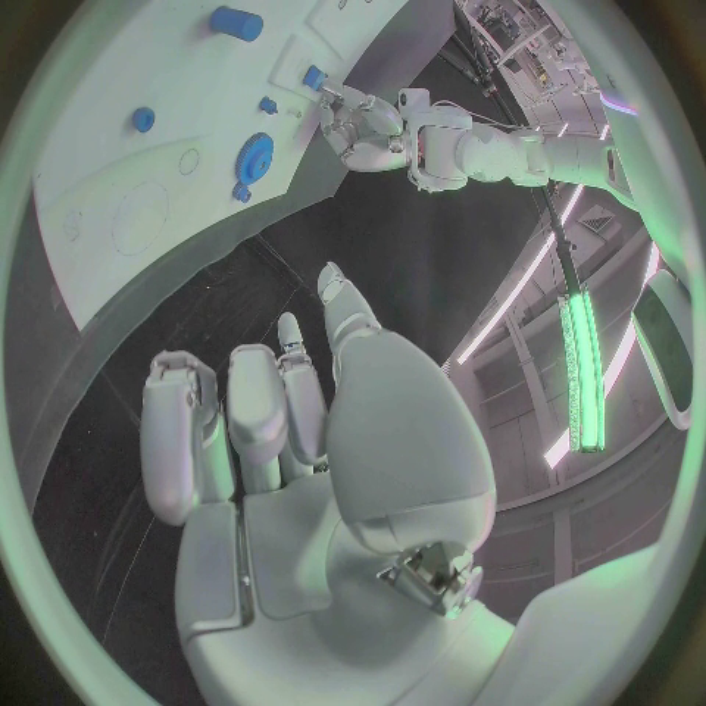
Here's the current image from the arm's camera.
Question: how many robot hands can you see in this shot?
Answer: two

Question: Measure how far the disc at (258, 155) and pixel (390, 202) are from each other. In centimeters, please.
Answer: 72.0 centimeters

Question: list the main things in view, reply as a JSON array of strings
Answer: ["robot hands", "robot arm", "blue gear", "blue cylinder", "white table", "green light strip", "dark floor"]

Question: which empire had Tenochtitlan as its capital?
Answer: the Aztec Empire

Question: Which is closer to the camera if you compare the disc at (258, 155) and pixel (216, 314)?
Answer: the disc at (258, 155)

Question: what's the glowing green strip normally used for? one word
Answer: lighting

